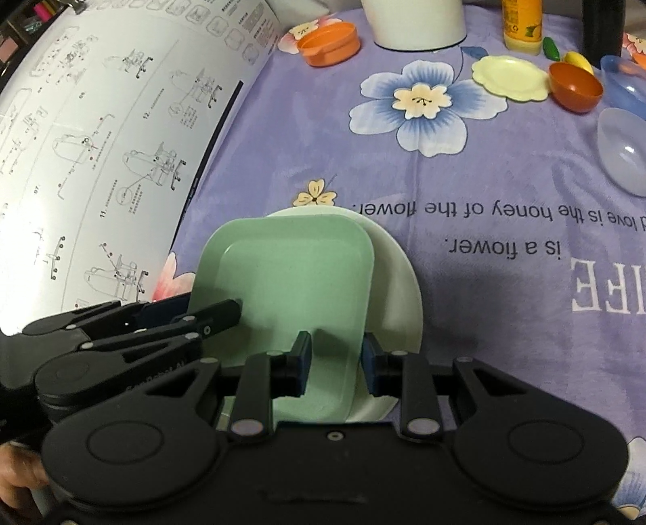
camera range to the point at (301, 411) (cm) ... 14.9
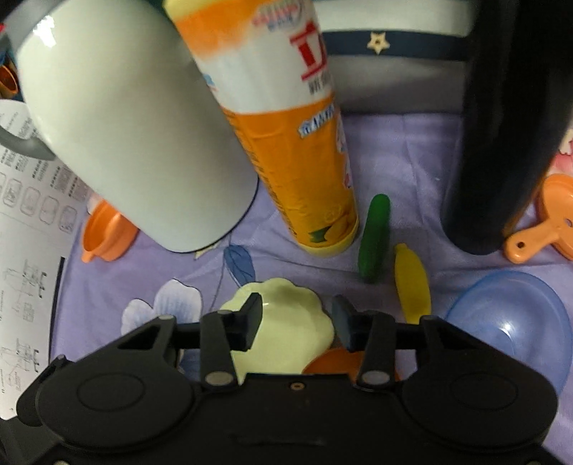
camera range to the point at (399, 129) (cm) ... 24.8
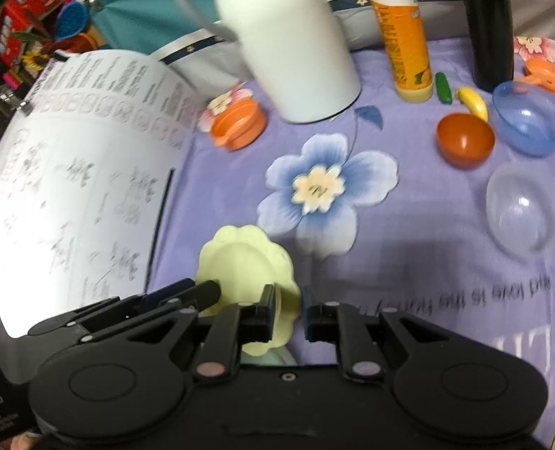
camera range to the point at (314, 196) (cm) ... 30.0
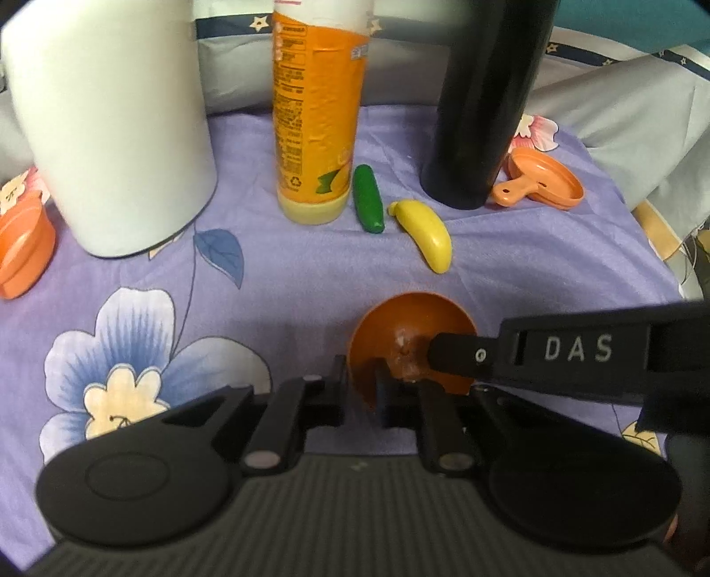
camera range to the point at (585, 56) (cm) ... 22.2
